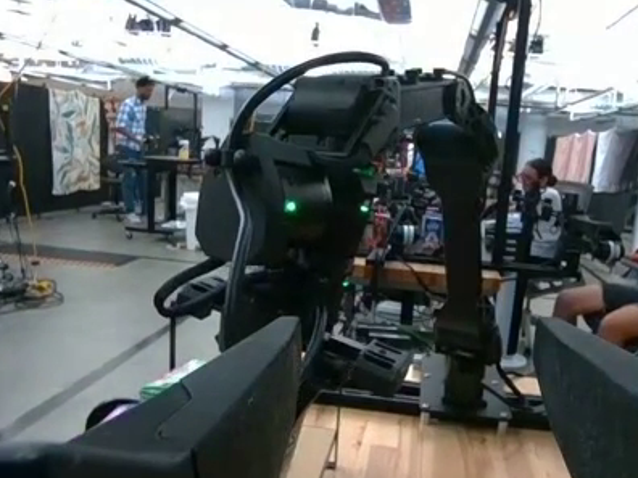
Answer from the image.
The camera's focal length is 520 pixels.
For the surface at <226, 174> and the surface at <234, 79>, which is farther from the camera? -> The surface at <234, 79>.
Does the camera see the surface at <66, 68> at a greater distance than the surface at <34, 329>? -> Yep.
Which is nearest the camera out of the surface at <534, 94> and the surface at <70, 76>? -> The surface at <534, 94>.
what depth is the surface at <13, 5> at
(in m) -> Roughly 5.57 m.
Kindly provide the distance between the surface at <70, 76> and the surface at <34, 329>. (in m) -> Roughly 3.40 m.
